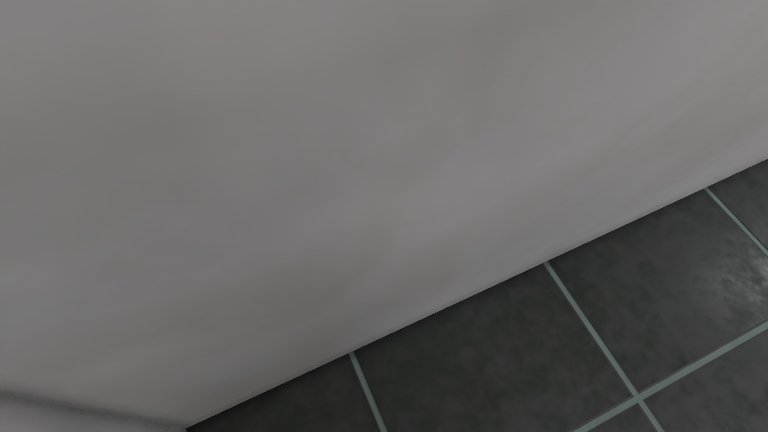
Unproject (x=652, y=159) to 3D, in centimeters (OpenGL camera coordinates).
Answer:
(54.9, 11.6, -92.6)

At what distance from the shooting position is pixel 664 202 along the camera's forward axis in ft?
4.364

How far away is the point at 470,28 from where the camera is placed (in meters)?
0.386

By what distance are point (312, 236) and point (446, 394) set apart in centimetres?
73.0

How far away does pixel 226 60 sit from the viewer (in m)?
0.310

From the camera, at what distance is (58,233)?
1.229 ft

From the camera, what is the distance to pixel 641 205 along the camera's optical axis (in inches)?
48.46

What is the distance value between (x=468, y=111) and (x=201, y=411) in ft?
2.989

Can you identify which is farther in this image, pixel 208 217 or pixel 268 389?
pixel 268 389

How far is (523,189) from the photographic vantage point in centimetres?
75.1

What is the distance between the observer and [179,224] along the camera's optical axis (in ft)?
1.423

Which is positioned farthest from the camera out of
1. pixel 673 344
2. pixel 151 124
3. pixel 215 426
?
pixel 673 344

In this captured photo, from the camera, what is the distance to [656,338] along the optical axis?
1187 mm

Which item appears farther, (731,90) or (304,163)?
(731,90)

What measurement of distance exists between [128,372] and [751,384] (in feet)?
4.560

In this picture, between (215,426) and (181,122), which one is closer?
(181,122)

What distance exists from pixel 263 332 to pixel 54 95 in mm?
566

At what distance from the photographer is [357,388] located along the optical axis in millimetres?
1123

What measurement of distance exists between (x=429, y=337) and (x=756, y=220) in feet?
3.470

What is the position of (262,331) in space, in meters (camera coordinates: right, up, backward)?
(-0.206, -0.196, -0.767)

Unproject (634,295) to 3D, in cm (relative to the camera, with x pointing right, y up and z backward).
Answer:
(68.8, -21.8, -124.3)

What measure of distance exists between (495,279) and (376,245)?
0.620 metres

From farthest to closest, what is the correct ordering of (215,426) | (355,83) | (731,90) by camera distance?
(215,426) → (731,90) → (355,83)
